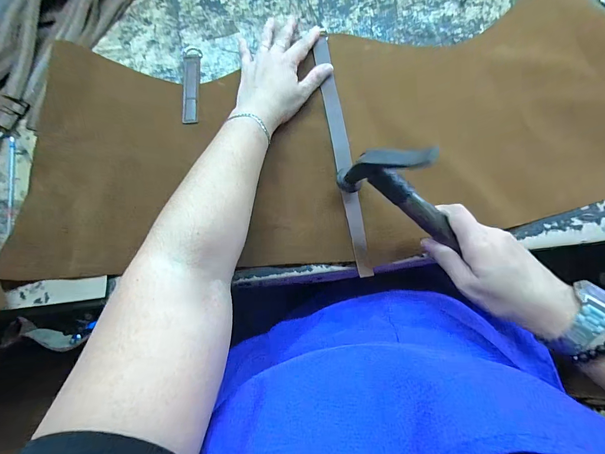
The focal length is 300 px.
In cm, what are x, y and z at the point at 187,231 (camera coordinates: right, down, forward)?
(-8.8, 0.4, 22.7)

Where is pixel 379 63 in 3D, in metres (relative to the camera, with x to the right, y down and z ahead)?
(0.103, -0.219, 0.398)

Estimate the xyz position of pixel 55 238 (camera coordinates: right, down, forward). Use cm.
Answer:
(-29.5, 1.3, 35.4)

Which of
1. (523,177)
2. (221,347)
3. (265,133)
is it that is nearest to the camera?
(221,347)

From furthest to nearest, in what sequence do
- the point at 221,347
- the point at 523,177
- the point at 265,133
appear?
the point at 523,177 > the point at 265,133 > the point at 221,347

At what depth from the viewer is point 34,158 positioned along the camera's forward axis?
1.269 feet

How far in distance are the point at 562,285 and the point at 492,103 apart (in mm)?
251

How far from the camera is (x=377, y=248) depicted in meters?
0.363

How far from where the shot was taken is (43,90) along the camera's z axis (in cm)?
39.7

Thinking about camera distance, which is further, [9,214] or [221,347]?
[9,214]

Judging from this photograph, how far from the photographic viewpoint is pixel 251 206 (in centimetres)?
29.7

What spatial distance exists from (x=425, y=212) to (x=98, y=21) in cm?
51.1

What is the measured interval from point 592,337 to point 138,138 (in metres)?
0.514

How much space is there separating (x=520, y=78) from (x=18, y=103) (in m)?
0.658

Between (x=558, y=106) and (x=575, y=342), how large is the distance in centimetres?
29.6

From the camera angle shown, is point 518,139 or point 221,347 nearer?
point 221,347

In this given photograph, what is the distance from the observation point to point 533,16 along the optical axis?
406 millimetres

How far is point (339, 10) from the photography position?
42.2 cm

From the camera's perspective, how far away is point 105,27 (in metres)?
0.423

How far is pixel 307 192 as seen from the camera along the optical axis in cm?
36.1

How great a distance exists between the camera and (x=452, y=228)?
0.290m

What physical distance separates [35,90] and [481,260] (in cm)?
57.0
